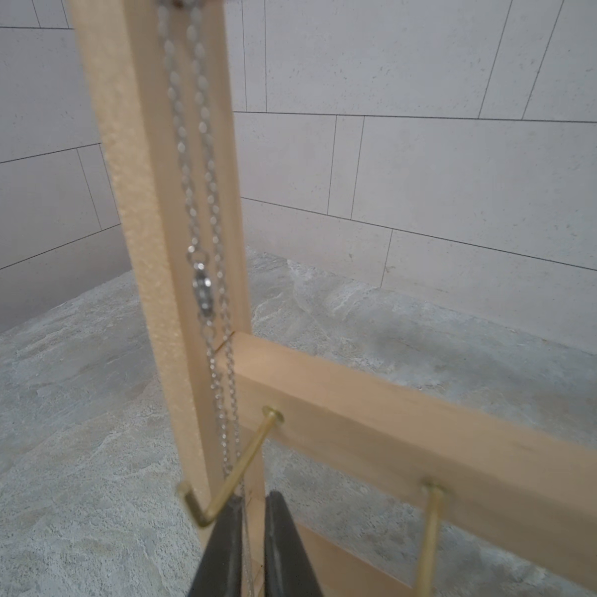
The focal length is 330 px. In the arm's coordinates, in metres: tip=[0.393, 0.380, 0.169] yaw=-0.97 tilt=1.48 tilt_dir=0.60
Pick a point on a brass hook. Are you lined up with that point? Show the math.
Brass hook: pixel (204, 517)
Where the gripper would land if lowered straight down: (253, 507)
Offset right in the picture ≈ -0.010 m
Offset up in the picture ≈ -0.011 m
Picture right, in the arm's axes = (cos(yaw), sin(yaw)) = (cos(-0.97), sin(-0.97)) = (0.565, -0.825)
Picture up, in the arm's axes = (-sin(yaw), cos(yaw)) = (0.825, 0.565)
Move = offset right × picture right + offset up × picture up = -0.010 × (0.565, -0.825) + (-0.011) × (0.825, 0.565) = (-0.015, 0.002) m
New position = tip + move = (0.393, 0.380) + (-0.015, 0.002) = (0.378, 0.382) m
Distance to move = √((-0.015)² + 0.002²) = 0.015 m
Lined up (within 0.02 m)? 0.015 < 0.02, so yes
